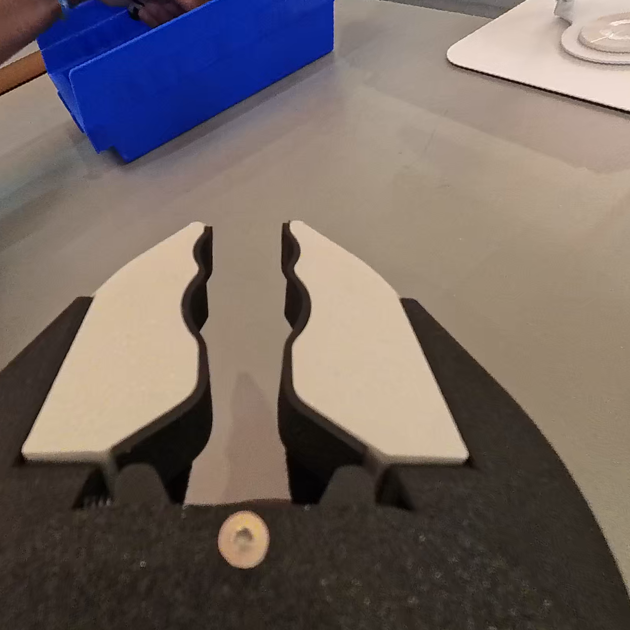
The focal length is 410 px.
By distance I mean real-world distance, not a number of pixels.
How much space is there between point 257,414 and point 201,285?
136mm

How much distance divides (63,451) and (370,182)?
28.3cm

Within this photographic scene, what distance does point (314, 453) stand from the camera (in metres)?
0.077

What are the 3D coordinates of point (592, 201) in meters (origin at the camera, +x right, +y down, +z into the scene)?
(0.161, -0.071, 0.267)

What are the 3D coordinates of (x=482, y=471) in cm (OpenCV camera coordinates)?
(2.3, 2.2, 6.9)

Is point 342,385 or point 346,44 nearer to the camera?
point 342,385

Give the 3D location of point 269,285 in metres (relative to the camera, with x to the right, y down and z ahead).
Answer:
(-0.032, -0.021, 0.264)

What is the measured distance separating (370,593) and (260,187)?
1.001 feet

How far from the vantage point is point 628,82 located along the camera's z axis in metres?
0.316

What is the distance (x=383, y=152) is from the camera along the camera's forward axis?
32.1 cm

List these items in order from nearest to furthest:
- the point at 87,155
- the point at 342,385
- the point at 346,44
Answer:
the point at 342,385 → the point at 87,155 → the point at 346,44

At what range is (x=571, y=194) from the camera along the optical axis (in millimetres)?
272

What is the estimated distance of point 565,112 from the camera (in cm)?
31.5

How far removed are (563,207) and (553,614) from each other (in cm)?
26.5

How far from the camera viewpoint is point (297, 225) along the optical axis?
120mm

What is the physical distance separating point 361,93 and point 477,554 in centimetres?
39.8

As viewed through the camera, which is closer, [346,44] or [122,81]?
[122,81]

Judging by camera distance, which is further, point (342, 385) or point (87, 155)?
point (87, 155)

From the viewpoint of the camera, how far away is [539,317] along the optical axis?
23.1cm

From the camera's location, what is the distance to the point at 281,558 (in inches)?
2.06

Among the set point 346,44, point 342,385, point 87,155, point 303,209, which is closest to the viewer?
point 342,385

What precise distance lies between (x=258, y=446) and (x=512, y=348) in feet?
0.440

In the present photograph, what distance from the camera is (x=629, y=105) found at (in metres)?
0.303
